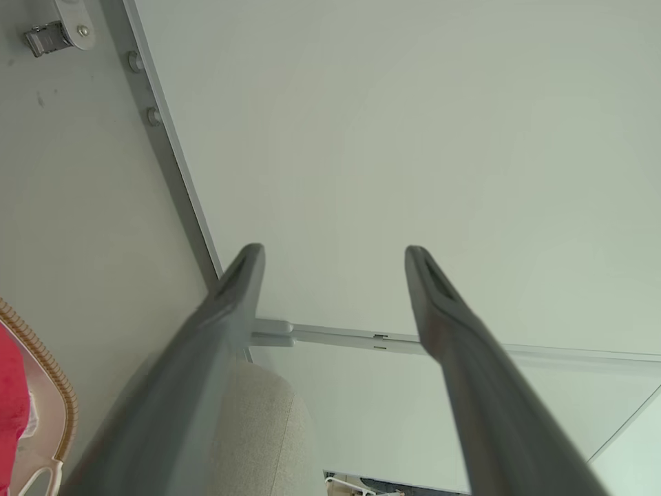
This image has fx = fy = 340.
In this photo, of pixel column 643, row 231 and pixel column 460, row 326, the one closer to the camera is pixel column 460, row 326.
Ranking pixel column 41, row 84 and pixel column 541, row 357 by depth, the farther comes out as pixel column 541, row 357.
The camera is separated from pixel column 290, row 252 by 0.760 m.
